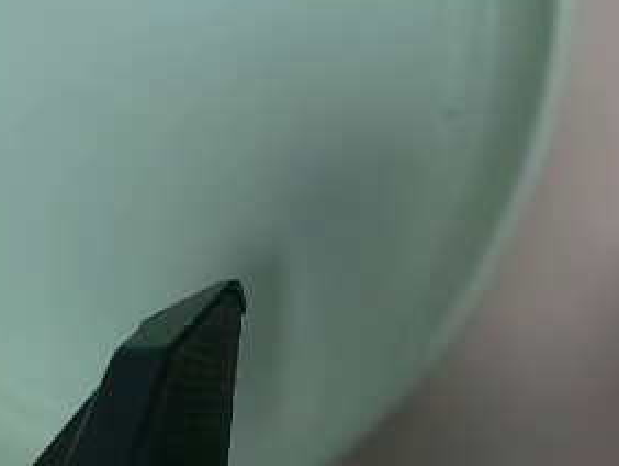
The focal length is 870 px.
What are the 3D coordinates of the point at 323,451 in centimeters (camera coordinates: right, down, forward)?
(0.3, 4.4, 17.4)

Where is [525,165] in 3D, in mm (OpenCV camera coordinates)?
(41, -12, 159)

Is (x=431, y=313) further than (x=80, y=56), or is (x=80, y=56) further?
(x=80, y=56)

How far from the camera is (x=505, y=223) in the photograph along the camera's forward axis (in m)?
0.160

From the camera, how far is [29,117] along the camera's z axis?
0.220 metres

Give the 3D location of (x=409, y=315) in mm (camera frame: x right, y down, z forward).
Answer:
(20, 16, 169)

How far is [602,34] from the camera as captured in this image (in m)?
0.156

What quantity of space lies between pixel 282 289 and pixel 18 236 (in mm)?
73

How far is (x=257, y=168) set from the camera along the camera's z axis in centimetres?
18.9

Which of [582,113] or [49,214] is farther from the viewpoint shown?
[49,214]

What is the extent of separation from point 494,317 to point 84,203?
10.2 cm

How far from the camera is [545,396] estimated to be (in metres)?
0.155

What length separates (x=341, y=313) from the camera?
176 mm

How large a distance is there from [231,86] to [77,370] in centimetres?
7.3

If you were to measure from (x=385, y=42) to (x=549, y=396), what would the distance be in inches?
3.07

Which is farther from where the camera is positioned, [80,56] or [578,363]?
[80,56]

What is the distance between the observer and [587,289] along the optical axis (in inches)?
6.04

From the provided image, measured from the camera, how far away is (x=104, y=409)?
9.5cm

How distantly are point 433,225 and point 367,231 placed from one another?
0.56 inches

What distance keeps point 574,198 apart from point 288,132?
0.206 feet

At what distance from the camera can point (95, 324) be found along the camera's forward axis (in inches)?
8.11
